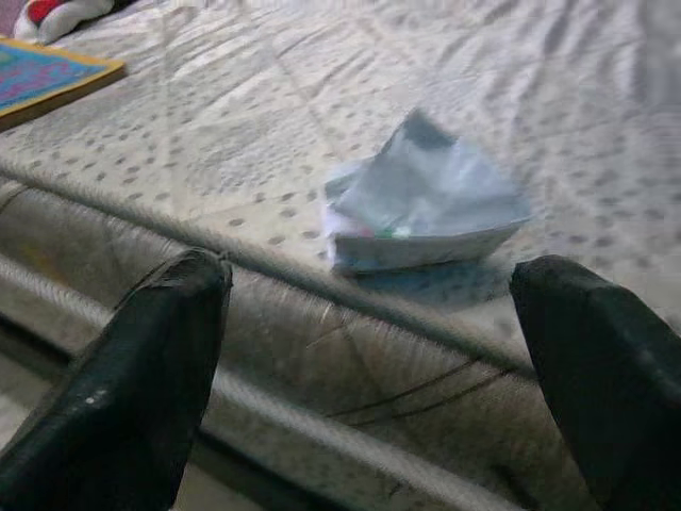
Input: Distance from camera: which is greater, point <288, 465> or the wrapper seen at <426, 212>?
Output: Point <288, 465>.
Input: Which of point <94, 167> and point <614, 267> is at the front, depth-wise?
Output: Point <614, 267>.
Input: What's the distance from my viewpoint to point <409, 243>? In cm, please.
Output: 16.8 centimeters.
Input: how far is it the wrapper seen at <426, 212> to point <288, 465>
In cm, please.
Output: 20.2 centimeters.
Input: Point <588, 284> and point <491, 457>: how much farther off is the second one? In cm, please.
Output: 8.5 centimeters.
